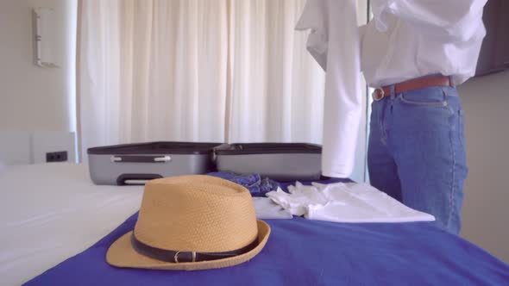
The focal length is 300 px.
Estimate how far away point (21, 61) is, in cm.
168.9
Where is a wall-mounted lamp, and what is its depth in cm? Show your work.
Location: (44, 37)
Endpoints: (43, 8), (45, 66)
Apparent size = √((45 - 43)² + (66 - 8)²) = 58 px
True size ≈ 34.7 cm
Distance from the camera = focal length × true size / apparent size = 300 × 34.7 / 58 = 179.5 cm
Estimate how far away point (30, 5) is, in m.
1.725
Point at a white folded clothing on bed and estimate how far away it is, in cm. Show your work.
Location: (346, 204)
Endpoints: (267, 194), (434, 218)
Apparent size = √((434 - 267)² + (218 - 194)²) = 169 px
True size ≈ 41.3 cm
Distance from the camera = focal length × true size / apparent size = 300 × 41.3 / 169 = 73.3 cm
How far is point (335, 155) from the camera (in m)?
0.787
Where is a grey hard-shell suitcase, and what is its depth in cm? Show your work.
Location: (147, 161)
Endpoints: (89, 166), (211, 156)
Apparent size = √((211 - 89)² + (166 - 156)²) = 122 px
True size ≈ 41.6 cm
Distance from the camera = focal length × true size / apparent size = 300 × 41.6 / 122 = 102.3 cm
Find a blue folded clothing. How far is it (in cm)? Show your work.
Location: (249, 182)
Endpoints: (208, 173), (277, 189)
Apparent size = √((277 - 208)² + (189 - 173)²) = 71 px
True size ≈ 21.6 cm
Distance from the camera = focal length × true size / apparent size = 300 × 21.6 / 71 = 91.3 cm
